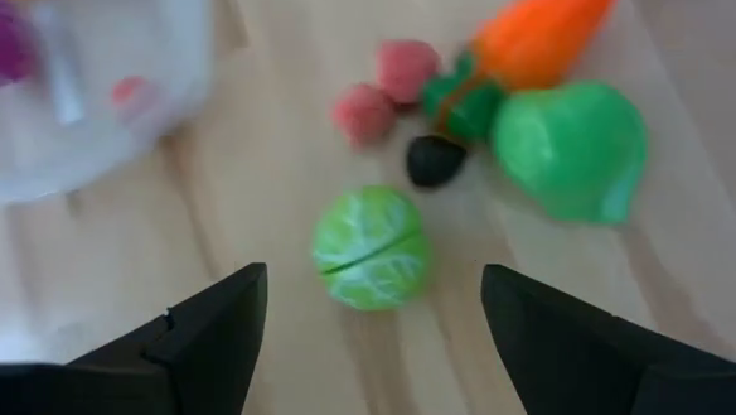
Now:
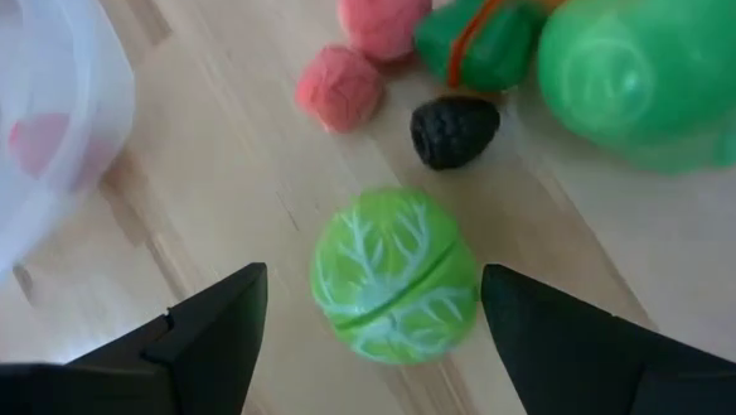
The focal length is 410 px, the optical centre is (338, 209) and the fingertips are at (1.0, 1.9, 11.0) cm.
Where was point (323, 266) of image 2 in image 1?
[328, 227]
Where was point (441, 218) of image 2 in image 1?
[414, 214]
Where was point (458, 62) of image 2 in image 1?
[445, 114]
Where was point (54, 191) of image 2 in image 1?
[135, 137]
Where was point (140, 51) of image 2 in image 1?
[220, 51]
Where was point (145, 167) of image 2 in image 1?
[200, 138]
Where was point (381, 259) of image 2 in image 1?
[370, 226]
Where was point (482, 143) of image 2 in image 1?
[449, 171]
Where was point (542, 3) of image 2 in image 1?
[503, 89]
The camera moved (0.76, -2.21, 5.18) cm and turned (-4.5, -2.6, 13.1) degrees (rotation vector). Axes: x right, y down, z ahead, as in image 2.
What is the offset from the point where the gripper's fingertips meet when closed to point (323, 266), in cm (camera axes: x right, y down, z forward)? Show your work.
Same point in image 1: (328, 227)
Lens distortion: small
Without the rotation = (328, 227) rotated by (4.5, 2.6, -13.1) degrees = (347, 195)
Shift in y = 195 − 266 = -71 px
Pixels from centre = 195 − 209 = -14 px
Depth = (focal length × move down − pixels from centre × move ahead) ÷ shift = (410 × (-2.21) − (-14) × 5.18) ÷ (-71) = (-906.1 − (-72.52)) ÷ (-71) = -833.58 ÷ (-71) = 11.7 cm
Right of the camera = (x − centre x) × depth ÷ focal length = (323 − 338) × 11.7 ÷ 410 = -0.4 cm
Down from the camera = (y − centre y) × depth ÷ focal length = (266 − 209) × 11.7 ÷ 410 = 1.6 cm
Offset = (right, down, depth) − fingertips = (-0.4, 1.6, 11.7) − (1.0, 1.9, 11.0) = (-1.4, -0.3, 0.7) cm
Would closing now pinch that exact spot? maybe
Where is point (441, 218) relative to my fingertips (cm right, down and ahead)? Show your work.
Same point in image 1: (414, 214)
Lens distortion: small
Without the rotation = (414, 214) rotated by (4.5, 2.6, -13.1) degrees = (429, 162)
Shift in y = 162 − 218 = -56 px
Pixels from centre = 162 − 209 = -47 px
Depth = (focal length × move down − pixels from centre × move ahead) ÷ shift = (410 × (-2.21) − (-47) × 5.18) ÷ (-56) = (-906.1 − (-243.46)) ÷ (-56) = -662.64 ÷ (-56) = 11.8 cm
Right of the camera = (x − centre x) × depth ÷ focal length = (441 − 338) × 11.8 ÷ 410 = 3.0 cm
Down from the camera = (y − centre y) × depth ÷ focal length = (218 − 209) × 11.8 ÷ 410 = 0.3 cm
Offset = (right, down, depth) − fingertips = (3.0, 0.3, 11.8) − (1.0, 1.9, 11.0) = (2.0, -1.6, 0.8) cm
Would closing now pinch that exact spot? maybe
